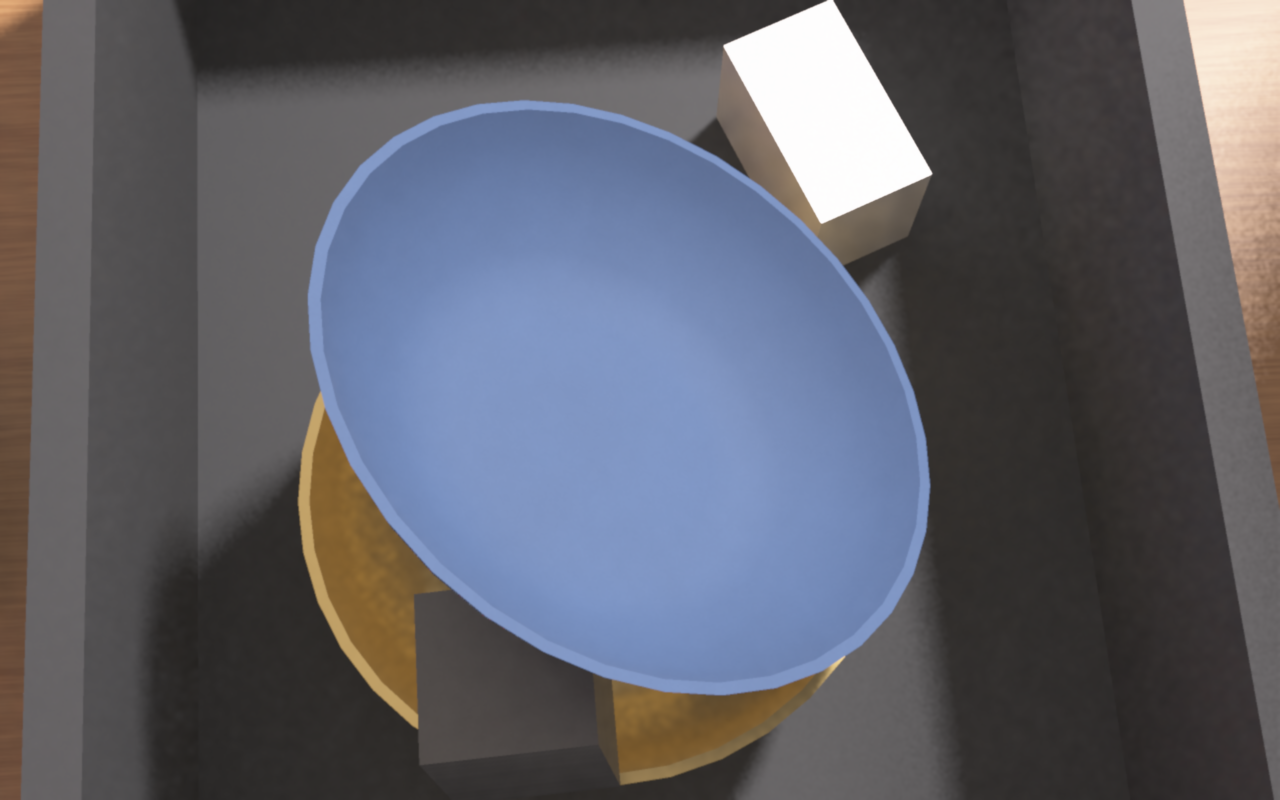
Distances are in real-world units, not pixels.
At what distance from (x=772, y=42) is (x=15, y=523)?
275 millimetres

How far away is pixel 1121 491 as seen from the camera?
0.51 metres

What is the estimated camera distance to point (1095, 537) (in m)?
0.54

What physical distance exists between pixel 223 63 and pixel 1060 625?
32.6cm

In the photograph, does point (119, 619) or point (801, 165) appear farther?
point (801, 165)

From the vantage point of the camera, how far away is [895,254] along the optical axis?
22.67 inches

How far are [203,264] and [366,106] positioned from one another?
0.07 meters

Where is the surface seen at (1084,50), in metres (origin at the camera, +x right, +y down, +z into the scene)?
(0.129, -0.101, 0.518)

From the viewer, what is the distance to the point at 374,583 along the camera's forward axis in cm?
51.4

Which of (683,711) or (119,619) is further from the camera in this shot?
(683,711)

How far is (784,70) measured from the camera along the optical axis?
542 millimetres

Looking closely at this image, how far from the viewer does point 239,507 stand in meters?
0.55

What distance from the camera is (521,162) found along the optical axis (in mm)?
473

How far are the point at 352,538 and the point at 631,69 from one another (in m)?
0.19

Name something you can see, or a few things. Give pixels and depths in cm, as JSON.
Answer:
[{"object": "block", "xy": [821, 132], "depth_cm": 53.6}]

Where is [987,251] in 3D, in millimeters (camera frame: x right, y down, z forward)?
(112, -48, 576)

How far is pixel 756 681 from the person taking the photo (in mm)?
404

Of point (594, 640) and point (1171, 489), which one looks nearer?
point (594, 640)
